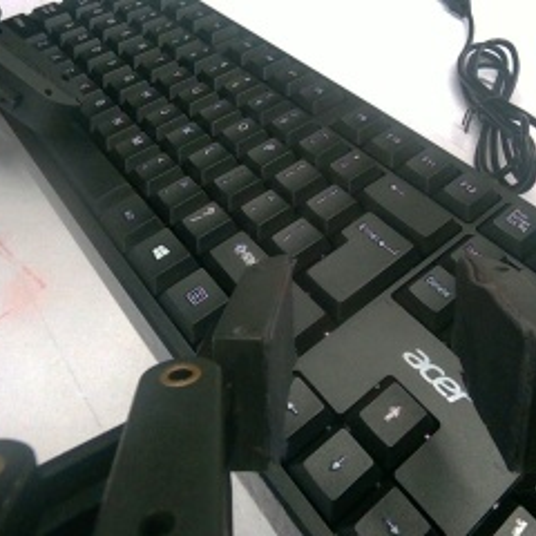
[request] Does the arrow keys need moving right or left to be centred horizontally in the frame?
[reply] Left.
[request] Based on the image, is one of the arrow keys less than 3 cm across? Write 1 for yes and 0 for no.
[reply] 1
